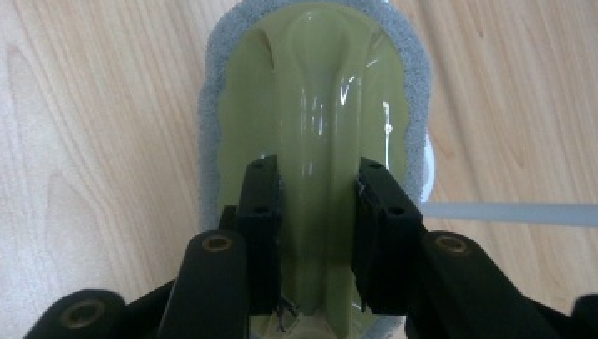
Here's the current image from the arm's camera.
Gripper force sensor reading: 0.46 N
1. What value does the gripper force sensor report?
0.46 N
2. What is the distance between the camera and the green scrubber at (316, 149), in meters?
0.090
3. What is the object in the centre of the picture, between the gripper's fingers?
A scrubber with a handle
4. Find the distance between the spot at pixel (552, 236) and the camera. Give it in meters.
0.283
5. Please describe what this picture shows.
A black two-fingered gripper is positioned around the handle of an olive-green scrubber with a grey sponge-like edge, above a light wood-grain surface, with a pale rod extending to the right.
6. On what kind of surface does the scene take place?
A light wood-grain surface
